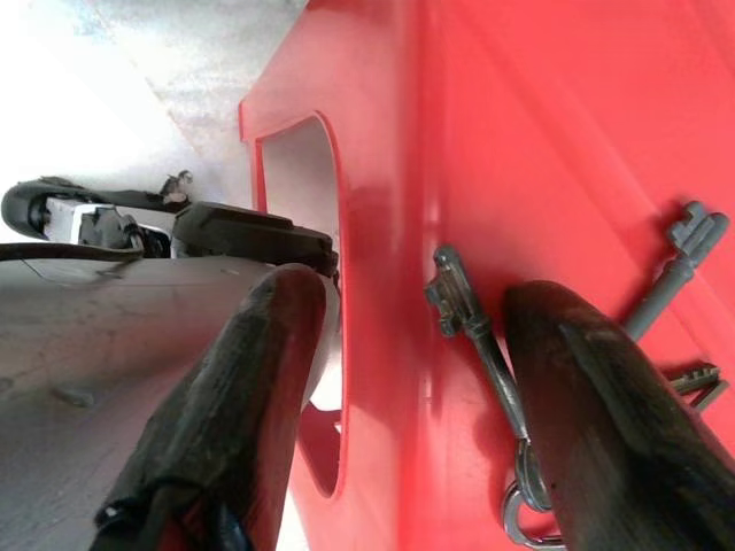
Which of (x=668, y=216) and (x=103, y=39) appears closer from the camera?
(x=668, y=216)

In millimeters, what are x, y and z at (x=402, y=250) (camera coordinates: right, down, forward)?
(10, -4, 103)

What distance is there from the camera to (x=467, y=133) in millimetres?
101

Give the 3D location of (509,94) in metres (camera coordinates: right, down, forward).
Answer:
(0.034, -0.040, 0.104)

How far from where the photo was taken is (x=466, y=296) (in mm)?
97

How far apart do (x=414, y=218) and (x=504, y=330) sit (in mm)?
32

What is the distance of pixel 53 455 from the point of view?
0.109 m

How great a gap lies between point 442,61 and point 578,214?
0.160 feet

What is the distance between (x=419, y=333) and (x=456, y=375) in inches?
0.51

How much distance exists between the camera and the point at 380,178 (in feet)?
0.363

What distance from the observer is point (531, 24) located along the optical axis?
0.106 metres

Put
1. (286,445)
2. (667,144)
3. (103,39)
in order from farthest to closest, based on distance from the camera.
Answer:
(103,39), (667,144), (286,445)

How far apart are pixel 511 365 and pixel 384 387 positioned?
0.104ft

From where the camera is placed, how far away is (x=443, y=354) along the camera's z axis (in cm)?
10.3

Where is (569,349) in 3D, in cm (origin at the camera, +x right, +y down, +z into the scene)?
(3.3, 1.2, 7.1)

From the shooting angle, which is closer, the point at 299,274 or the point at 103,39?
the point at 299,274

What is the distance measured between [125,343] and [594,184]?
131 millimetres

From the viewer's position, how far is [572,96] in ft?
0.361

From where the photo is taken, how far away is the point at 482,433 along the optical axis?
0.354 feet

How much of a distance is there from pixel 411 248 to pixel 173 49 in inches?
21.35

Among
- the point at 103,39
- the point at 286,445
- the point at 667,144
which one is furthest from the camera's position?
the point at 103,39

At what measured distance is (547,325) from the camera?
81mm
